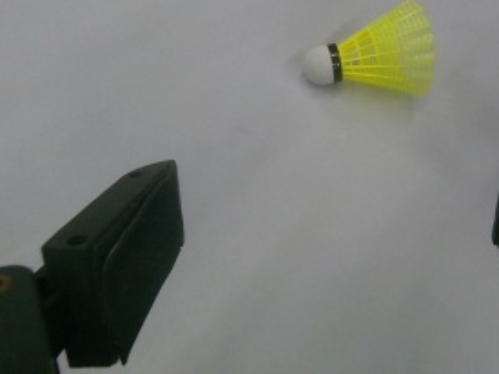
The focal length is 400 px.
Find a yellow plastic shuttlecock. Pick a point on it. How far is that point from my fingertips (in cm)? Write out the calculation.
Where the fingertips would meet: pixel (333, 182), depth ≈ 11.4 cm
Yellow plastic shuttlecock: pixel (383, 59), depth ≈ 25.7 cm
Forward = object depth − fingertip depth = 25.7 − 11.4 = 14.3 cm
Right of the fingertips ≈ 4.5 cm
Down from the fingertips ≈ -7.1 cm
Distance = √(forward² + right² + down²) = √(14.3² + 4.5² + (-7.1)²) = 16.6 cm
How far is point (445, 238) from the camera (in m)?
0.25
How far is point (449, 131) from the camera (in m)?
0.29
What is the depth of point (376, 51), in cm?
25.7
